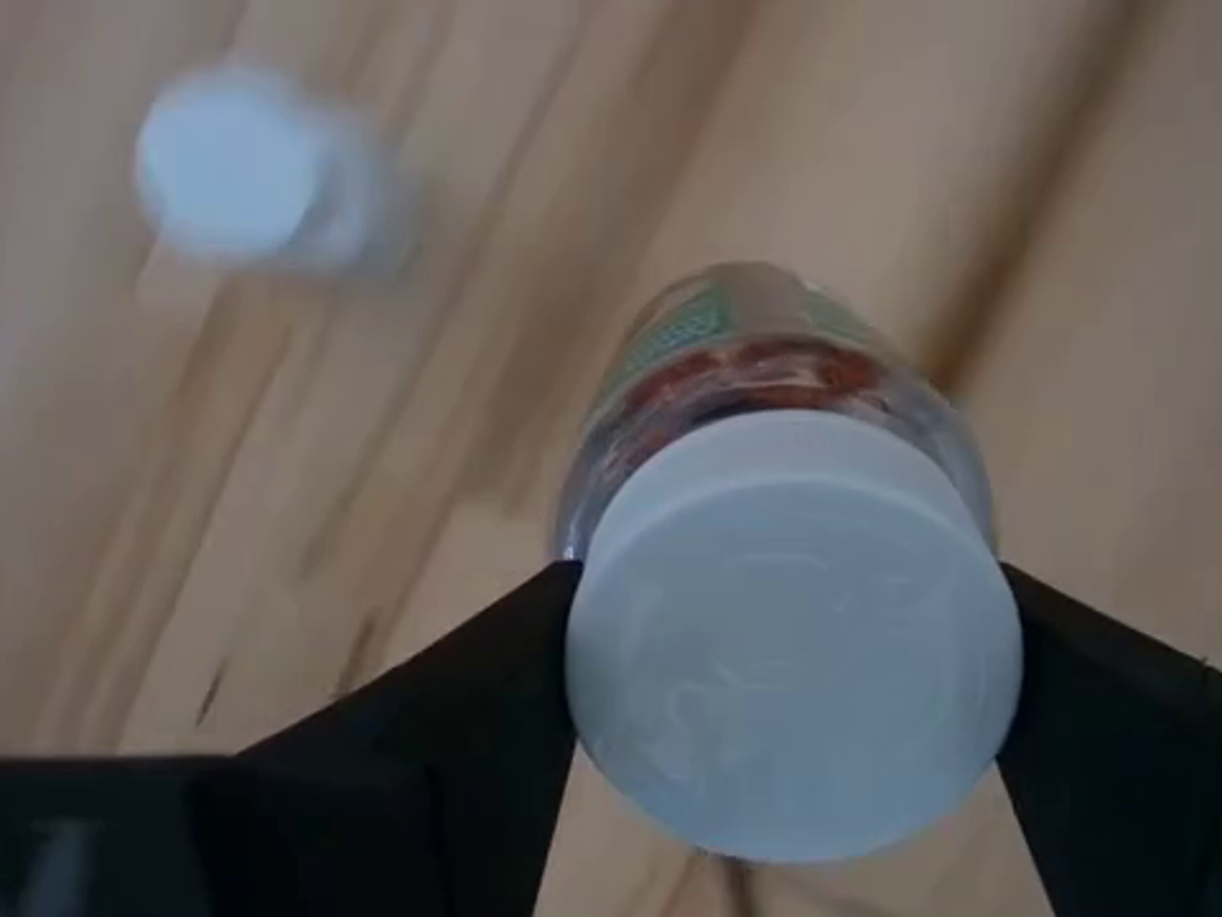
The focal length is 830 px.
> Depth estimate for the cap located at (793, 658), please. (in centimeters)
Roughly 8.7 cm from the viewpoint.
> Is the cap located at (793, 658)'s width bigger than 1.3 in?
Yep.
